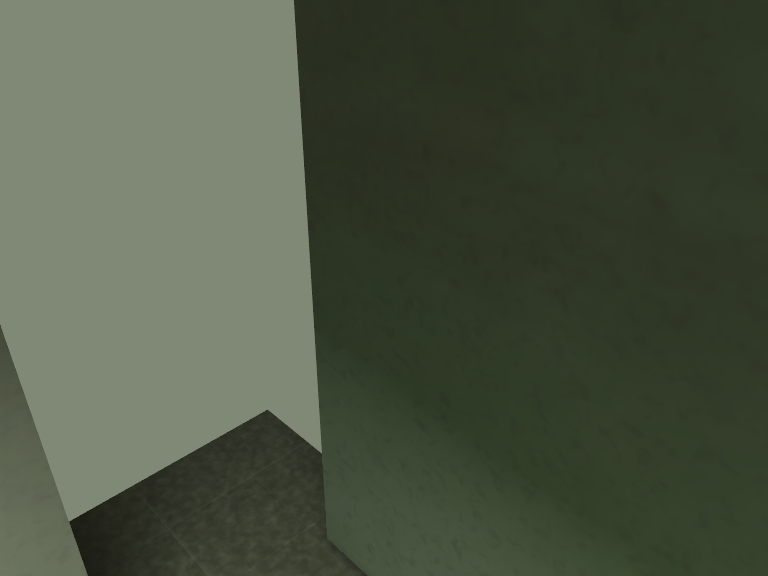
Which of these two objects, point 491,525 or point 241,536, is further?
point 241,536

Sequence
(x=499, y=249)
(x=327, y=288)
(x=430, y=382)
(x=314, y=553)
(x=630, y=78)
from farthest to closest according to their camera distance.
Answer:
(x=314, y=553) → (x=327, y=288) → (x=430, y=382) → (x=499, y=249) → (x=630, y=78)

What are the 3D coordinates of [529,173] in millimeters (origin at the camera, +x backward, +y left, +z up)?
(-1510, -327, 257)

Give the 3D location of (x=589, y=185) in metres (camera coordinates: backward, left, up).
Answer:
(-1.410, -0.431, 0.215)

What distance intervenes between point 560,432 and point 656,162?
758 millimetres

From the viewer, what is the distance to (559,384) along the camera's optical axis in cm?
167.3

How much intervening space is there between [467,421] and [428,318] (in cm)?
33.1

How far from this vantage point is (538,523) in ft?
6.312

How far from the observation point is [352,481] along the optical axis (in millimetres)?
2655

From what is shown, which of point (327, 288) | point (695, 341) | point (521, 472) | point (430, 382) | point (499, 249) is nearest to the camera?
point (695, 341)

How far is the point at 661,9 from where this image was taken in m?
1.181

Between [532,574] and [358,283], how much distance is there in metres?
1.032

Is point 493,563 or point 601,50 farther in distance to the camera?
point 493,563

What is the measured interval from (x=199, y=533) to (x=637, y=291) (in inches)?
94.47

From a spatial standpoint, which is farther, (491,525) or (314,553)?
(314,553)

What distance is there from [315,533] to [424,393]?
130.9 centimetres

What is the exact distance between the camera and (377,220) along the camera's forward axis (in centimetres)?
196.0

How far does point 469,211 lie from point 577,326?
386 mm

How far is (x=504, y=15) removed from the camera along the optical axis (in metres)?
1.412

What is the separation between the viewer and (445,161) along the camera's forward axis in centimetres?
168.2

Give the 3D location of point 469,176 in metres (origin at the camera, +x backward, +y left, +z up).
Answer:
(-1.642, -0.209, 0.272)

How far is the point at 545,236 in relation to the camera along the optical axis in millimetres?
1541

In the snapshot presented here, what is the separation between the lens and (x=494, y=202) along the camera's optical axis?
1.615 metres
